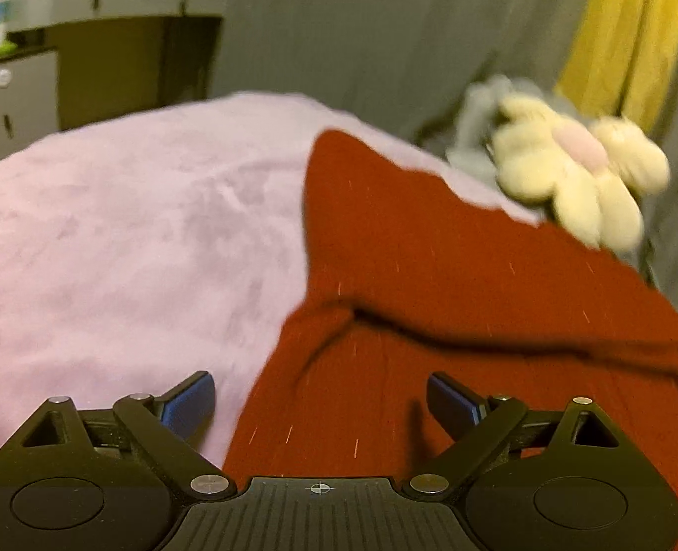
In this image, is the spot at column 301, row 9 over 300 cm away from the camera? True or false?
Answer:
false
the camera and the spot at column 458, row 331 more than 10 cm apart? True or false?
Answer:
true
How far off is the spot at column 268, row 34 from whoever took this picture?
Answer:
121.4 cm
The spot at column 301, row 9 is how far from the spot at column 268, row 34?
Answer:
18.3 cm
